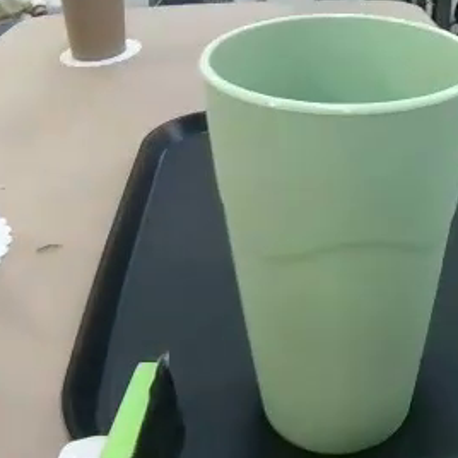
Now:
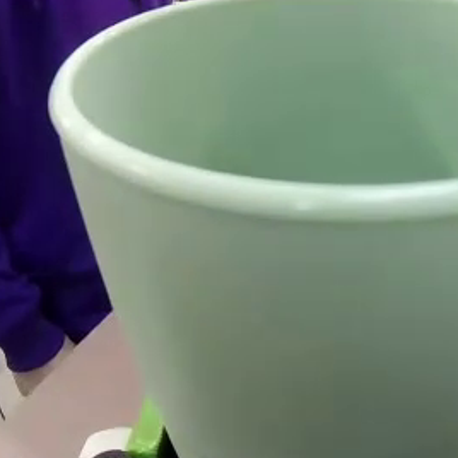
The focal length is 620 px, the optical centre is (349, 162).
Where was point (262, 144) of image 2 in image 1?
out of view
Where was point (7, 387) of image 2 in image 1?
out of view
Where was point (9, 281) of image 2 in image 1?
out of view
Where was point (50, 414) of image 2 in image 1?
out of view
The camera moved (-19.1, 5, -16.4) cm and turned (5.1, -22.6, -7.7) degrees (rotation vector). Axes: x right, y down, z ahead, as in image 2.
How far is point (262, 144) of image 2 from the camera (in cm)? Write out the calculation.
Same point in image 1: out of view, so can't triangulate
Depth by eye ≈ 11.9 cm
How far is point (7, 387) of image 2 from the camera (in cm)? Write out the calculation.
Same point in image 1: out of view, so can't triangulate
Depth by eye ≈ 148.6 cm
